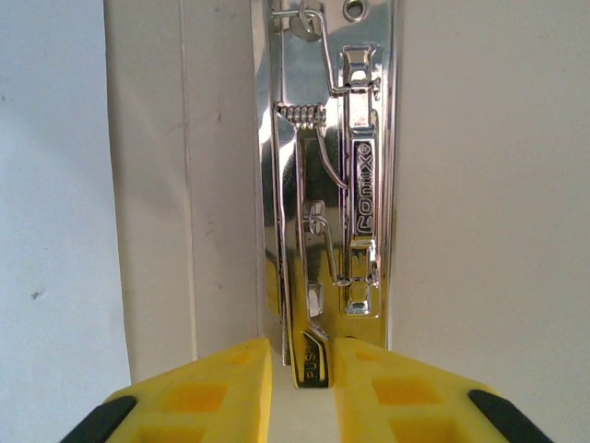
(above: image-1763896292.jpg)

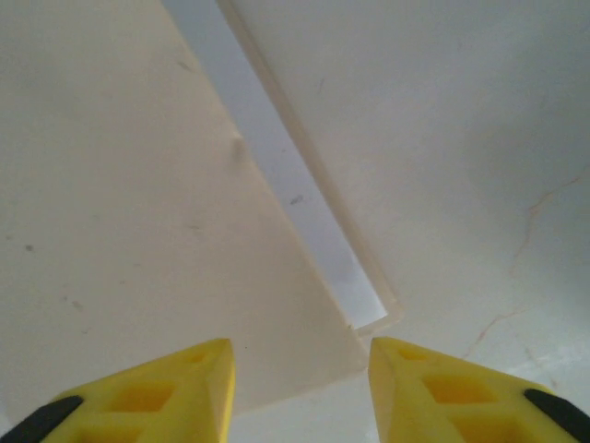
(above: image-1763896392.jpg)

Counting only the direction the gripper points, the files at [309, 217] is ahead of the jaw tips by 9.6 cm.
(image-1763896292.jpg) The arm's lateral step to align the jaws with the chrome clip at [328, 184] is 0.7 cm to the right.
